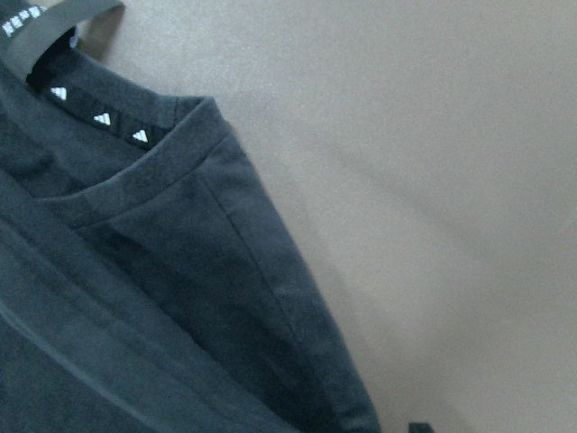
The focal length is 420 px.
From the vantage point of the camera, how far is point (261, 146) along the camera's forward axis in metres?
0.170

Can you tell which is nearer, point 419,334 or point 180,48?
point 419,334

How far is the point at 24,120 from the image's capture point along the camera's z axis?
175 mm

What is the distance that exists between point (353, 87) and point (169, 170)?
0.081 metres

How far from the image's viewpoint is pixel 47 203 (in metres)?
0.167

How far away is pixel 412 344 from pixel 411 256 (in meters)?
0.032

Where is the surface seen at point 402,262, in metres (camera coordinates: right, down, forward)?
(0.043, 0.018, 0.159)

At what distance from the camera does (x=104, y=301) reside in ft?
0.516

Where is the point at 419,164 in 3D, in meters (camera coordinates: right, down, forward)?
(0.051, -0.020, 0.163)

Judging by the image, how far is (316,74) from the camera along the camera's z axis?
17.1cm

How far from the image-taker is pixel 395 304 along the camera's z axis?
158 mm

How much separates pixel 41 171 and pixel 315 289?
0.123 metres

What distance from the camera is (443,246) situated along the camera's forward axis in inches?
6.24

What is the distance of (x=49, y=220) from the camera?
0.164 m

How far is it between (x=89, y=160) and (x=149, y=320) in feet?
0.229

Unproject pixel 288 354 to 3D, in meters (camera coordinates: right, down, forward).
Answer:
(-0.001, 0.051, 0.154)

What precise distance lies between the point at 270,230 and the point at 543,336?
10.7 cm

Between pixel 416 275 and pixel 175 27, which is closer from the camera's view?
pixel 416 275

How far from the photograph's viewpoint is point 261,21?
176 millimetres
